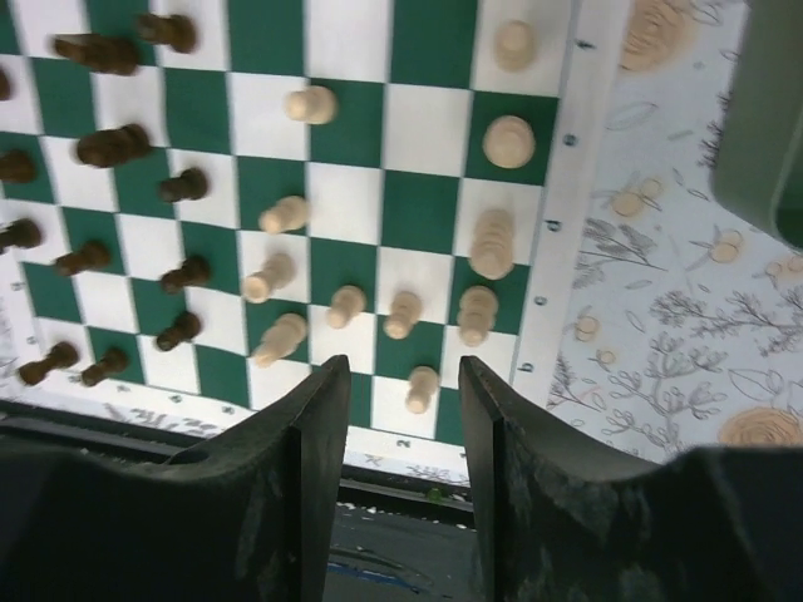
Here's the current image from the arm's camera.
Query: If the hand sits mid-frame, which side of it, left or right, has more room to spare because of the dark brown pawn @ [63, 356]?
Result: Right.
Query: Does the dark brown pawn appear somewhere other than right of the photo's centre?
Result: Yes.
